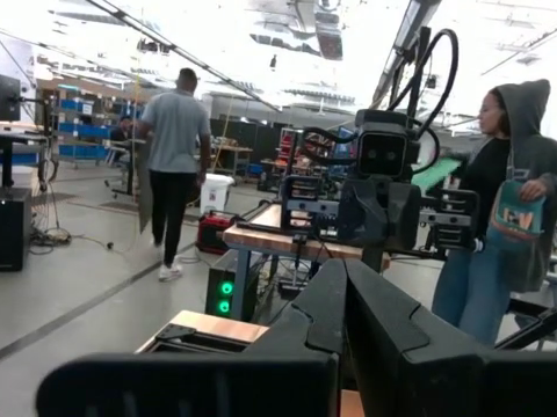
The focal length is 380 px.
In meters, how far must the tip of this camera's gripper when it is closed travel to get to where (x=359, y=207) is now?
0.230

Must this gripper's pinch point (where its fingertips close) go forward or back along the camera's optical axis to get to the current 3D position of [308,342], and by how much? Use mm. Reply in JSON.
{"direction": "back", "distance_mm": 48}

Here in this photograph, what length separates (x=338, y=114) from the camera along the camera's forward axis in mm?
5312

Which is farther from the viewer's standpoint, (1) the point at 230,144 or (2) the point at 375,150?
(1) the point at 230,144

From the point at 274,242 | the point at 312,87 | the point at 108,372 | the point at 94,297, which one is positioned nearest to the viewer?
the point at 108,372

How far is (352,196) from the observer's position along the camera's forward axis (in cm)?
33.7

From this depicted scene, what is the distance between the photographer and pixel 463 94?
461.5 cm

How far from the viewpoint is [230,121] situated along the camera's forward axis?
5.631m

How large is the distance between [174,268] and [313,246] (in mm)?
2057

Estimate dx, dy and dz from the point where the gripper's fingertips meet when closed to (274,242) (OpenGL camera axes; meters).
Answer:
(-0.034, -0.138, -1.643)

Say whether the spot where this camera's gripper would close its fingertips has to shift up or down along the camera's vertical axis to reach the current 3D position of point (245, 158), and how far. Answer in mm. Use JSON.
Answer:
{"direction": "up", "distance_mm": 771}

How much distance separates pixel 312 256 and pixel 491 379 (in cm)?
172.1

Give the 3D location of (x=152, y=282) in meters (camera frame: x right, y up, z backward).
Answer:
(-1.055, -0.624, -3.272)

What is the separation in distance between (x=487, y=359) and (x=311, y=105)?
5550 mm

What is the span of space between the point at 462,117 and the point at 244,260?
406.6cm

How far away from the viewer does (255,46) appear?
5.309 m

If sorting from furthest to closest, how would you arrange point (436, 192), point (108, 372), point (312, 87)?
point (312, 87), point (436, 192), point (108, 372)

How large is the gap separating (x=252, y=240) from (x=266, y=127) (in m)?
3.962

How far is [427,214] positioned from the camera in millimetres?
361

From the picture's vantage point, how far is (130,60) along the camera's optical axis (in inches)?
216.07

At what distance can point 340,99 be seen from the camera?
17.246ft

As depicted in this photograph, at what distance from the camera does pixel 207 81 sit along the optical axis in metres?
5.580

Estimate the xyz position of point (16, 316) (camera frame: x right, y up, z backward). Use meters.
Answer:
(-1.644, -0.686, -2.497)

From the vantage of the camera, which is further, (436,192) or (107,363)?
(436,192)

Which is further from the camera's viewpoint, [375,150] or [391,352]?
[375,150]

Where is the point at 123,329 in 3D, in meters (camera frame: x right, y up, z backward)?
(-0.982, -0.775, -2.475)

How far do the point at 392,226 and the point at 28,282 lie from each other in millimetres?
3411
